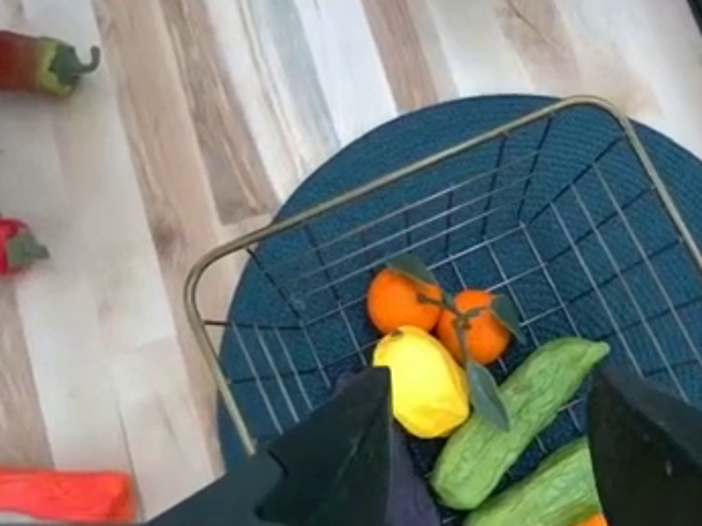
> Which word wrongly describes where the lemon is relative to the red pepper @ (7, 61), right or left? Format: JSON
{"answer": "left"}
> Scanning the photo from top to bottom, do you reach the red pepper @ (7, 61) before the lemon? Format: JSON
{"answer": "yes"}
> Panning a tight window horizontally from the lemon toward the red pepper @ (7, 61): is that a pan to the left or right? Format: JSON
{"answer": "left"}
